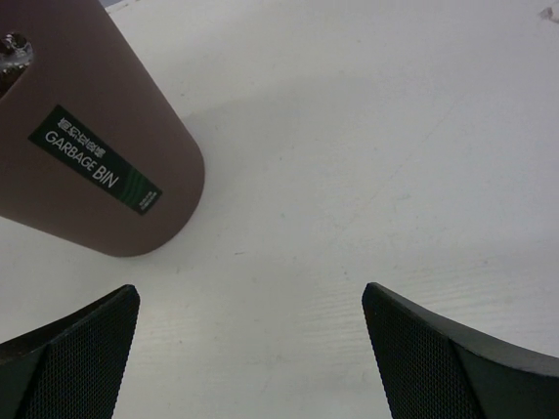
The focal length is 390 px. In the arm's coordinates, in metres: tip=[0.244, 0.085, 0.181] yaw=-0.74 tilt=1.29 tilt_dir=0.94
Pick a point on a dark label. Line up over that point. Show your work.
Dark label: at (61, 136)
Going straight down, the gripper lands at: (328, 342)
Offset right in the picture: about -0.123 m
Offset up in the picture: about 0.105 m
Picture right, in the arm's axes = (cos(yaw), sin(yaw)) = (cos(-0.74), sin(-0.74)) = (0.738, -0.674)
Picture up, in the arm's axes = (-sin(yaw), cos(yaw)) = (0.674, 0.738)
Move = offset right * picture right + offset up * picture up = -0.123 * (0.738, -0.674) + 0.105 * (0.674, 0.738) = (-0.020, 0.160) m
Target = tip + move = (0.244, 0.085) + (-0.020, 0.160) = (0.224, 0.245) m
Distance to move = sqrt((-0.020)^2 + 0.160^2) = 0.161 m
Lined up already (within 0.02 m)? 0.161 >= 0.02, so no
